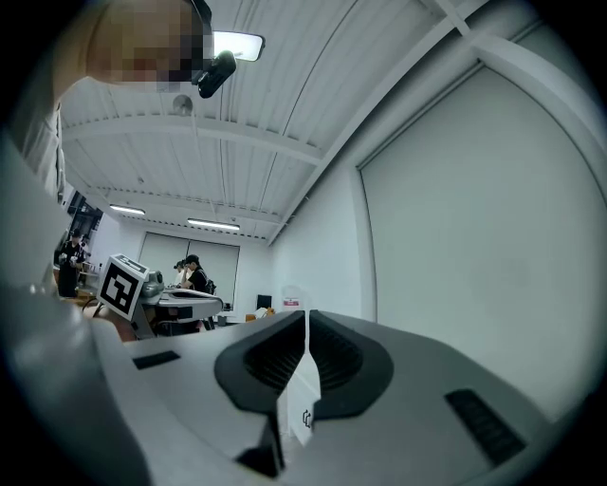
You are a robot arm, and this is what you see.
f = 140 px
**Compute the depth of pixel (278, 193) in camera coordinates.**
2.49 m.

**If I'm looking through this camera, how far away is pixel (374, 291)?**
1.03 m.

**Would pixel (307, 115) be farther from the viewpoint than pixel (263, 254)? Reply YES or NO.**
NO.

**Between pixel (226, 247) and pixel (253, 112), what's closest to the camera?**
Pixel (253, 112).

